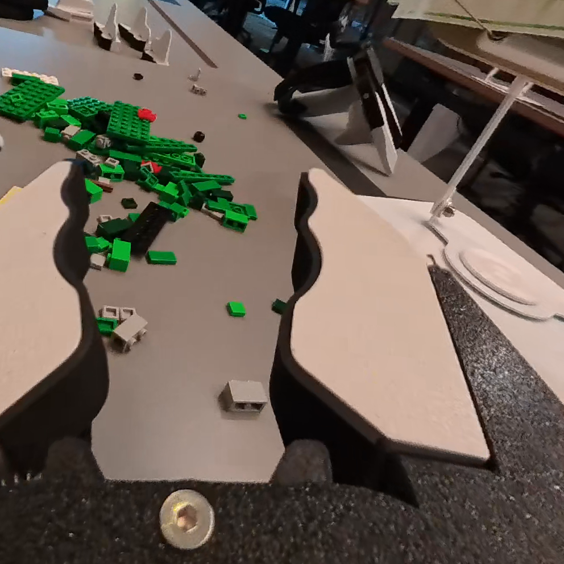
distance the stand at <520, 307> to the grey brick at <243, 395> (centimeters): 26.0
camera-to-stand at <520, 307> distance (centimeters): 38.4
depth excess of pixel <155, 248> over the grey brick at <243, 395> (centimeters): 5.6
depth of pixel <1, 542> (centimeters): 4.8
